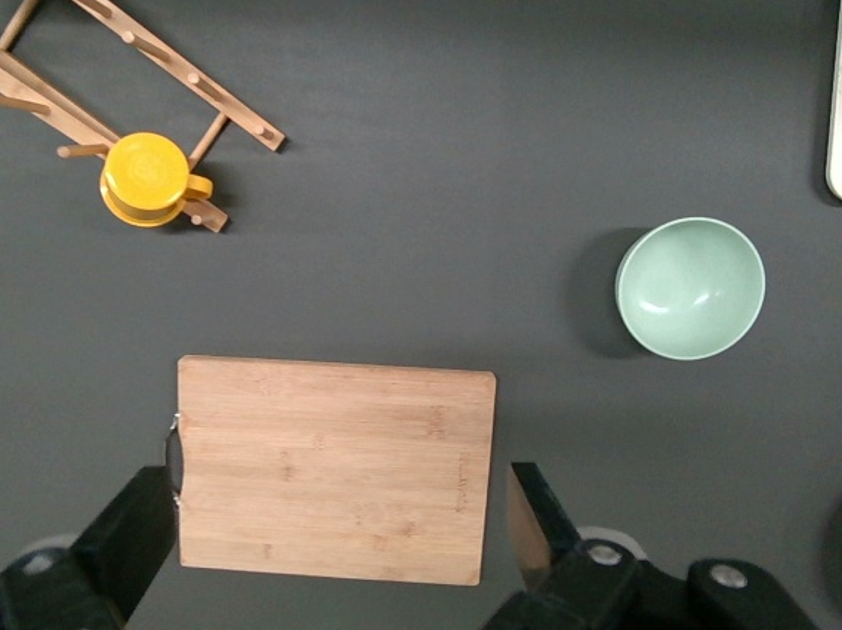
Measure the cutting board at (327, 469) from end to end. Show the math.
True span ≈ 32.3 cm
Edge pixels: (184, 461), (487, 479)
Span in the image = sqrt((487 - 184)^2 + (479 - 461)^2) = 304 px
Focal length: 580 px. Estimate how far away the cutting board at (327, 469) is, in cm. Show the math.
Distance = focal length * true span / span in the image = 580 * 32.3 / 304 = 61.6 cm
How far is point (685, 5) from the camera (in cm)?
54.2
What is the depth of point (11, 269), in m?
0.600
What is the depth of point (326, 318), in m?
0.596
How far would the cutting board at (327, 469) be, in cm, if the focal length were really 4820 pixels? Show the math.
Distance = focal length * true span / span in the image = 4820 * 32.3 / 304 = 512.1 cm
